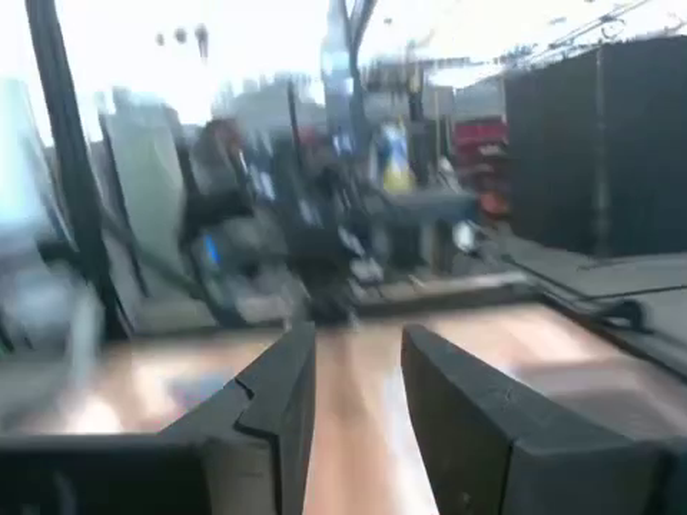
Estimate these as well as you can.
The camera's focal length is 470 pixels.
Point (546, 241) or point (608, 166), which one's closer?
Point (608, 166).

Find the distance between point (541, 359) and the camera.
0.59 meters.

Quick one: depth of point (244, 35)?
3.15 meters.

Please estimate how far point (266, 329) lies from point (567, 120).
3.97 meters.

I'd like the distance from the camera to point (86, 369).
0.68 meters.

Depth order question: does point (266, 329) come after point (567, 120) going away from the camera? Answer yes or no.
No.

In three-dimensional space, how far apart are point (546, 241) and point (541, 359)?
4.26 meters.

